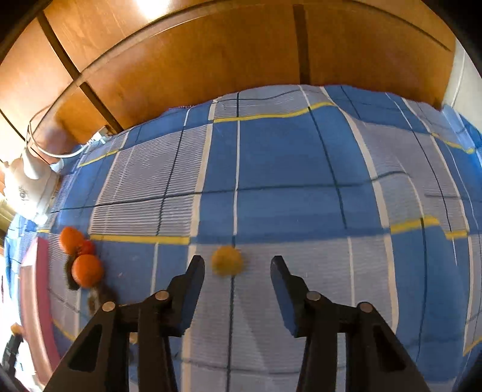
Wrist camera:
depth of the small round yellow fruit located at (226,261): 13 cm
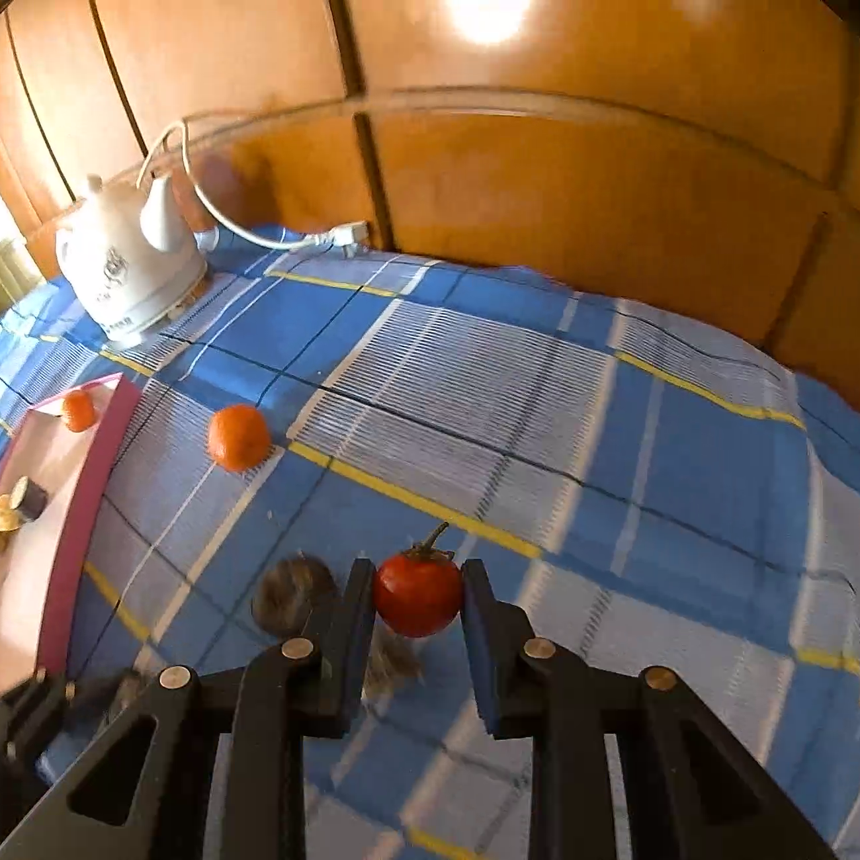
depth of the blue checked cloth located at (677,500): 20 cm
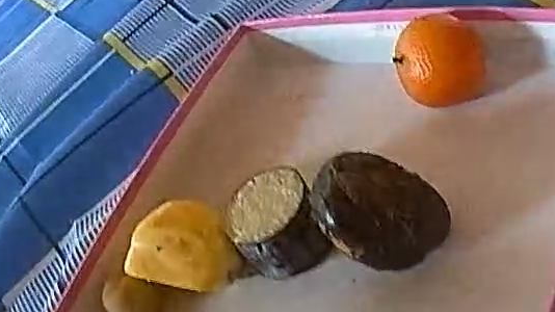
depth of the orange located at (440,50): 24 cm
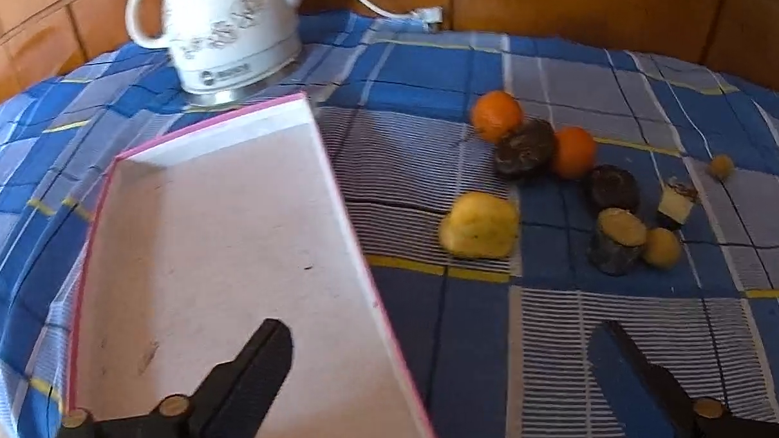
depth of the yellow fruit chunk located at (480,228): 22 cm
